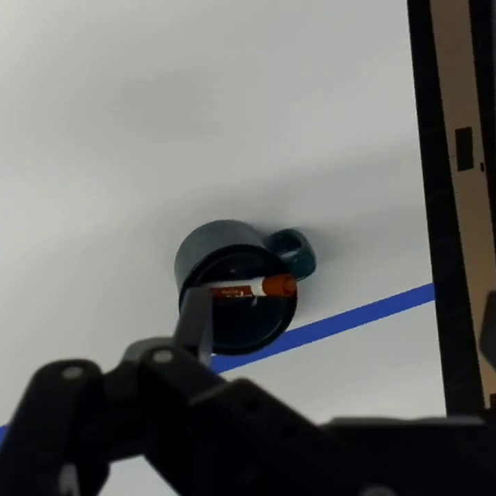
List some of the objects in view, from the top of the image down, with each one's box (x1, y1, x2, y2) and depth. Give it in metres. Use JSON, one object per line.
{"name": "dark teal mug", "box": [174, 220, 316, 355], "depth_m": 0.410}
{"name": "orange marker", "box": [205, 274, 297, 298], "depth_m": 0.413}

